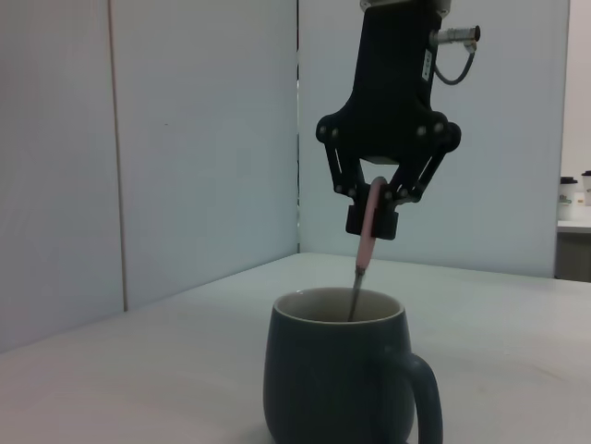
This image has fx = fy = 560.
What's the distance from my viewpoint to point 476,413 in cm? Answer: 39.3 cm.
Between point 171,48 and point 250,211, what's closest to the camera? Answer: Point 171,48.
Depth reading at point 464,188 in cm? Answer: 83.8 cm.
Find which of point 587,163 and point 104,251 lies farther from the camera. Answer: Point 587,163.
